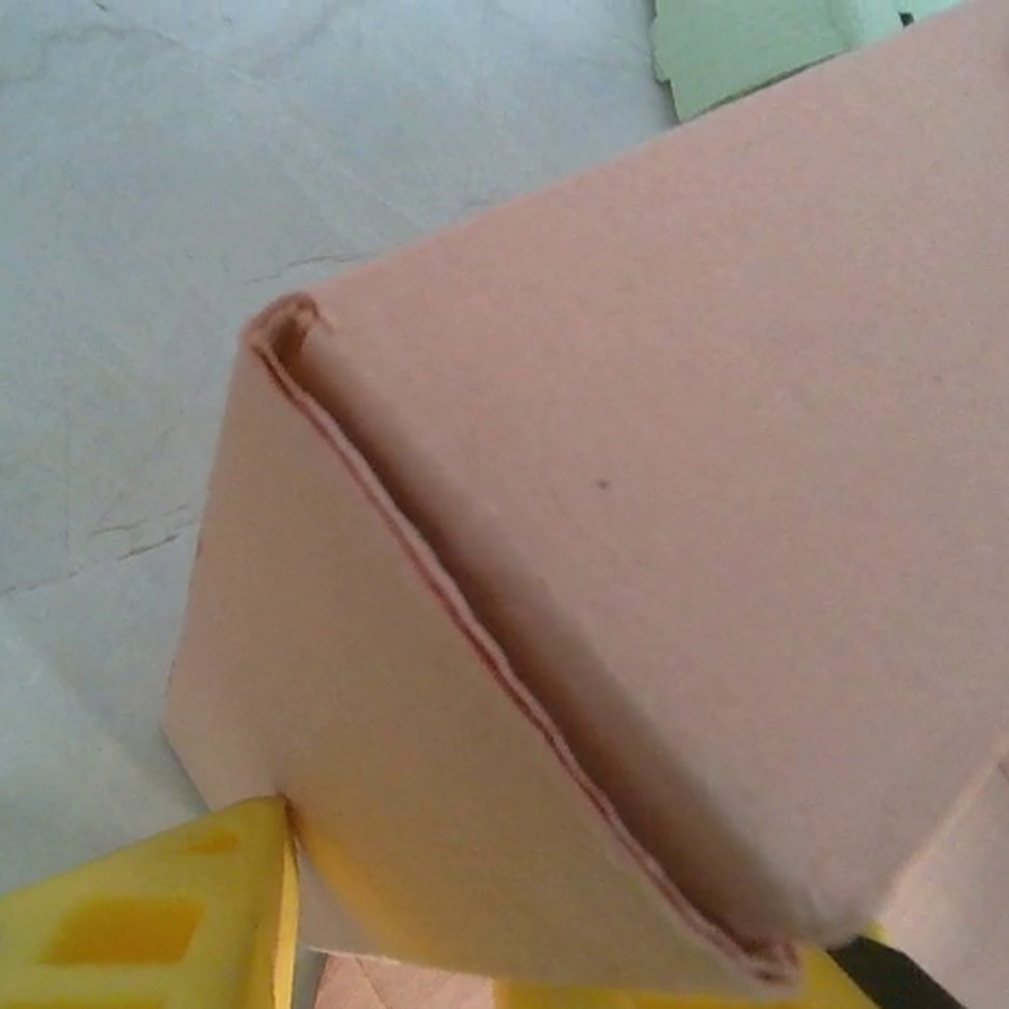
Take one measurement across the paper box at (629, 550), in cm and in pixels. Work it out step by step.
Physical size ≈ 5.8 cm
Edges: (629, 157), (629, 981)
Size in pixels = 981 − 157 = 824 px
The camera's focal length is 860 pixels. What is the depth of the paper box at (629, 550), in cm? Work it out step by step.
Depth = focal length × physical size / size in pixels = 860 × 5.8 / 824 = 6.1 cm
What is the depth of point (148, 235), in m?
0.15
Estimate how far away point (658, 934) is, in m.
0.05
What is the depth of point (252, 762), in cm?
9.5
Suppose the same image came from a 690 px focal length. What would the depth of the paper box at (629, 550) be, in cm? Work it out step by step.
Depth = focal length × physical size / size in pixels = 690 × 5.8 / 824 = 4.9 cm
